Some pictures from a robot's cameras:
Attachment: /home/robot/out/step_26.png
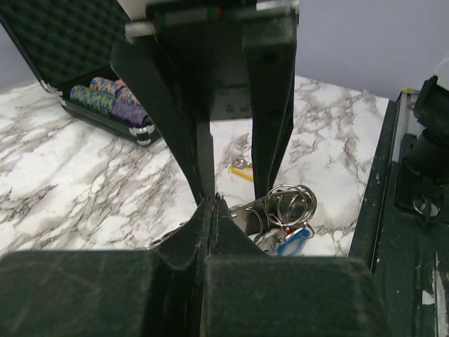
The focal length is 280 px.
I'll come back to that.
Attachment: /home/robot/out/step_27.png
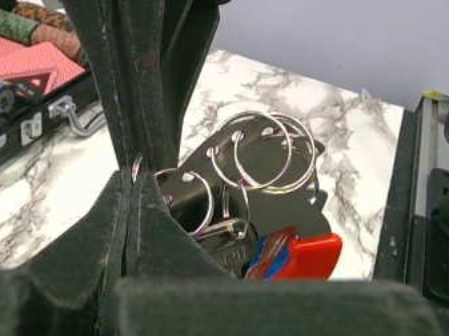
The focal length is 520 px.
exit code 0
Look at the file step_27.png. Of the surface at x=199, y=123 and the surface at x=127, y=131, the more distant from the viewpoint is the surface at x=199, y=123.
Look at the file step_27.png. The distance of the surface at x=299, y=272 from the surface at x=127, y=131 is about 6.5 cm.
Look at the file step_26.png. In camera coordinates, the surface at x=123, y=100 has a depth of 48.0 cm.
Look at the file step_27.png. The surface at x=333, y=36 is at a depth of 75.5 cm.
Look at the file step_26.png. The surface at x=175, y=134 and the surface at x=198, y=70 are 3.6 cm apart.
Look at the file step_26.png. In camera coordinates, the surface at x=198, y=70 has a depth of 14.3 cm.
